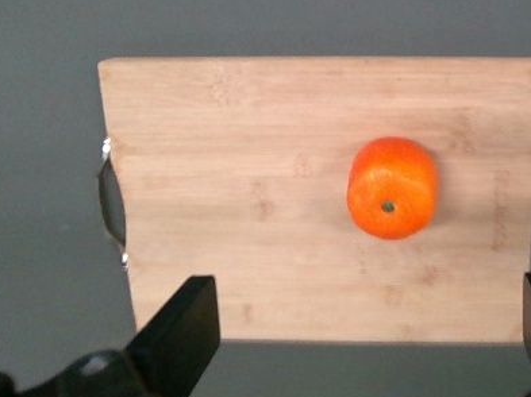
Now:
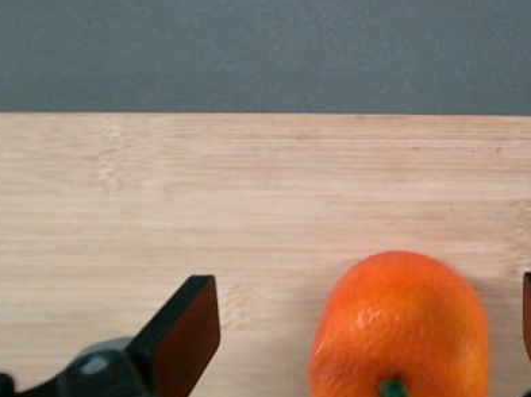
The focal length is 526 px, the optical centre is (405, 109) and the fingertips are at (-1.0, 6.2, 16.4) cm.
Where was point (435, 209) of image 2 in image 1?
[410, 113]
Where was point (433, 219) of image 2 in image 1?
[409, 118]
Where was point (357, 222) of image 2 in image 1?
[366, 120]
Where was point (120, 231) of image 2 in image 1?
[231, 127]
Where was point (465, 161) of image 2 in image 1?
[427, 86]
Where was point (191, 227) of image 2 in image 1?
[271, 124]
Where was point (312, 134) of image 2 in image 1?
[338, 71]
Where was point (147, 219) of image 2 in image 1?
[245, 120]
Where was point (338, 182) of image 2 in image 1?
[354, 99]
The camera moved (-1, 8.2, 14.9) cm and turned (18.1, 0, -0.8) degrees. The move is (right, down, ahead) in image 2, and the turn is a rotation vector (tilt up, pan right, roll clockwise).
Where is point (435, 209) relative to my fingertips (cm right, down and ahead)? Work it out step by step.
Match in image 1: (410, 113)
Lens distortion: small
Corrected for the turn = (410, 113) rotated by (-18.1, 0, 0.8) degrees = (409, 285)
Shift in y = 285 - 209 = 76 px
Pixels from centre = 285 - 109 = 176 px
Depth = (focal length · move down - pixels from centre · move ahead) / shift = (526 · 8.2 - 176 · 14.9) / 76 = (4313.2 - 2622.4) / 76 = 1690.8 / 76 = 22.2 cm
Right of the camera = (x - centre x) · depth / focal length = (435 - 405) · 22.2 / 526 = 1.3 cm
Down from the camera = (y - centre y) · depth / focal length = (209 - 109) · 22.2 / 526 = 4.2 cm
From the fingertips = (right, down, depth) - fingertips = (1.3, 4.2, 22.2) - (-1.0, 6.2, 16.4) = (2.3, -2.0, 5.8) cm
Is that point where the fingertips would close? no
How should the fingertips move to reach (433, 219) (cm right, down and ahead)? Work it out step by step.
Match in image 1: (409, 118)
Lens distortion: small
Corrected for the turn = (409, 118) rotated by (-18.1, 0, 0.8) degrees = (408, 291)
Shift in y = 291 - 219 = 72 px
Pixels from centre = 291 - 109 = 182 px
Depth = (focal length · move down - pixels from centre · move ahead) / shift = (526 · 8.2 - 182 · 14.9) / 72 = (4313.2 - 2711.8) / 72 = 1601.4 / 72 = 22.2 cm
Right of the camera = (x - centre x) · depth / focal length = (433 - 405) · 22.2 / 526 = 1.2 cm
Down from the camera = (y - centre y) · depth / focal length = (219 - 109) · 22.2 / 526 = 4.6 cm
From the fingertips = (right, down, depth) - fingertips = (1.2, 4.6, 22.2) - (-1.0, 6.2, 16.4) = (2.2, -1.6, 5.8) cm
Is that point where the fingertips would close? no
